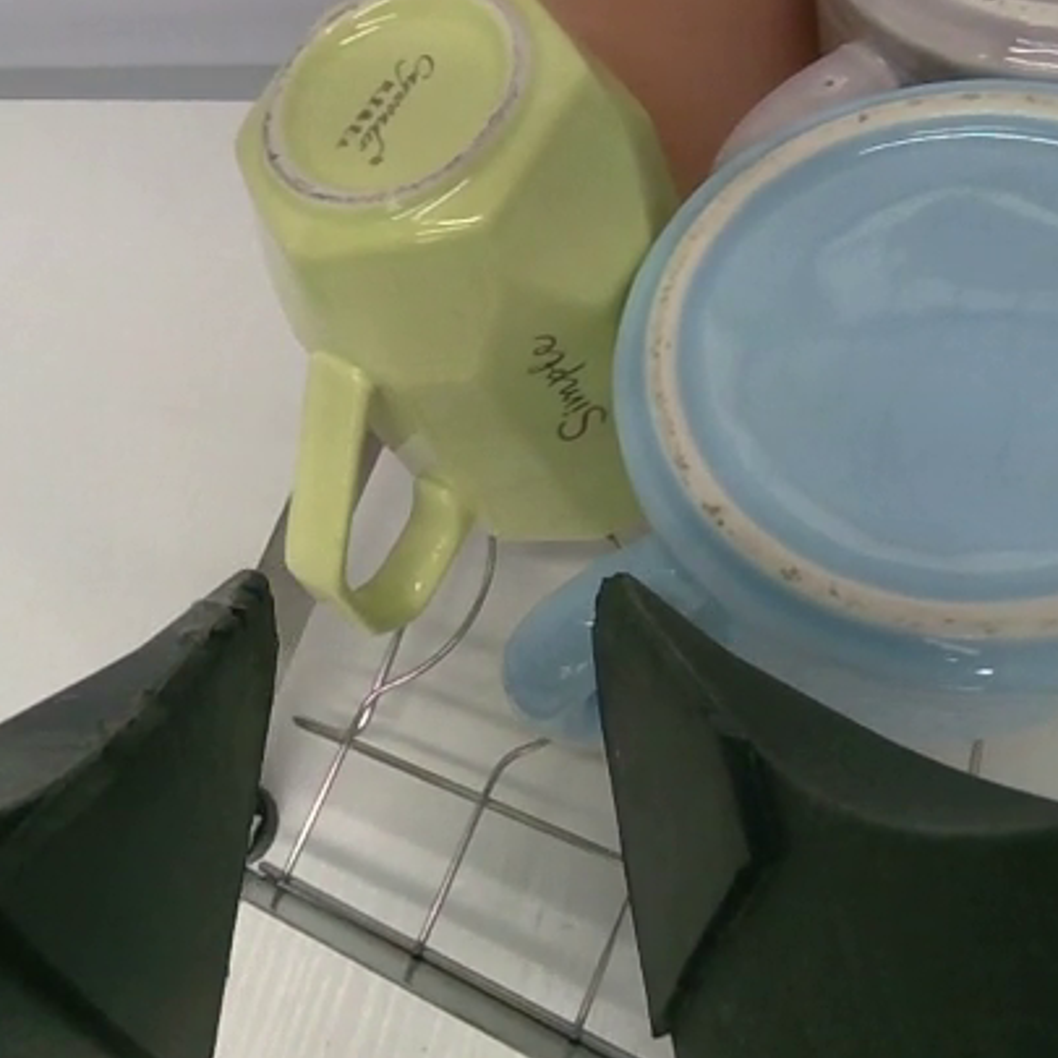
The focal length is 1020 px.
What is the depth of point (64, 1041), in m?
0.072
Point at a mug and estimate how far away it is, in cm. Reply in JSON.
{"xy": [461, 189], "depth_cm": 15.5}
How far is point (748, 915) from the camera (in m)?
0.077
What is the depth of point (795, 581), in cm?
14.0
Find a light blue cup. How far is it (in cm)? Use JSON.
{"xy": [949, 346], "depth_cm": 14.5}
